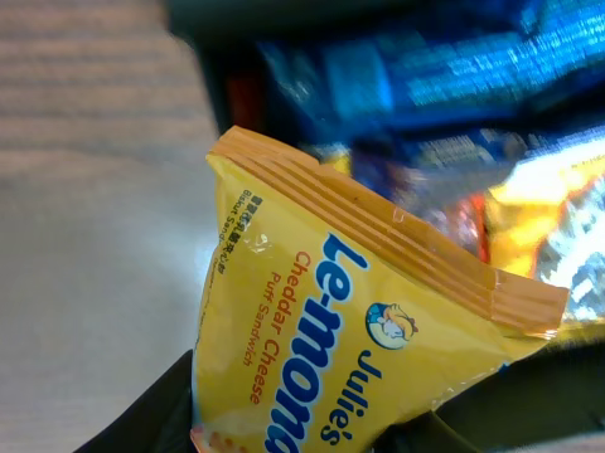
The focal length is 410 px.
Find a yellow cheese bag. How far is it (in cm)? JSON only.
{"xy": [359, 320], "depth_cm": 6.2}
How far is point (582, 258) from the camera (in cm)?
17.2
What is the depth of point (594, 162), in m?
0.151
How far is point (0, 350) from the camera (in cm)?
23.2
